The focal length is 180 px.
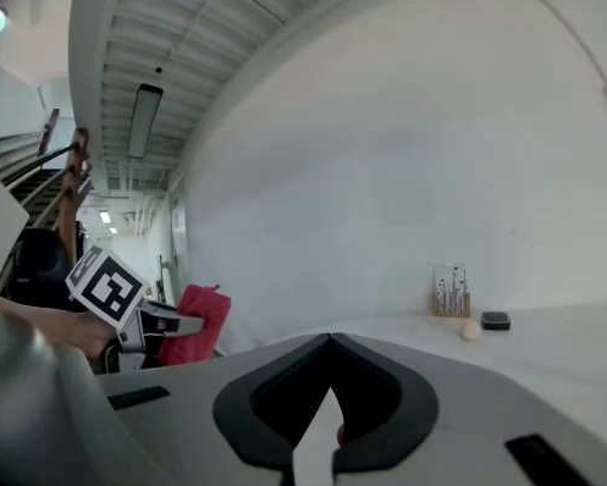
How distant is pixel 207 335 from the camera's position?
0.907ft

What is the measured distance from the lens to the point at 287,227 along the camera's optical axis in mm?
770

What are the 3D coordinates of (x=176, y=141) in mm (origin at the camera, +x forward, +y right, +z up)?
(1955, -1606, 1224)

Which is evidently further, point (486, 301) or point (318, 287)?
point (318, 287)

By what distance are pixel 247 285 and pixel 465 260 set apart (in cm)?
98.3

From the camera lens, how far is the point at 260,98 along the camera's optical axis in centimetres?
89.3

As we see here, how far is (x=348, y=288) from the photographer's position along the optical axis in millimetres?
597

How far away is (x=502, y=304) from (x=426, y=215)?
317mm

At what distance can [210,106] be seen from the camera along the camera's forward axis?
4.704 feet

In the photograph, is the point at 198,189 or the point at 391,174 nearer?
the point at 391,174

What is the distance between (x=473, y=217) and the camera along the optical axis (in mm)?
344

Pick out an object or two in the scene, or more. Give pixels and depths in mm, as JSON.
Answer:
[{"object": "cloth", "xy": [208, 341], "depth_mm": 278}]

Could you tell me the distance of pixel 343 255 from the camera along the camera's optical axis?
60.3 cm

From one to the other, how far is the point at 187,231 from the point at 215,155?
82.8 centimetres

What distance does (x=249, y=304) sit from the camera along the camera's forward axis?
1004 mm

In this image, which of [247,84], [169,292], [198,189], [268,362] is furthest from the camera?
[169,292]

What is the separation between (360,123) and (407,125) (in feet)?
0.52

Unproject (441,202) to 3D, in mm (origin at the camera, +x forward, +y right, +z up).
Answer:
(396, 360, 110)
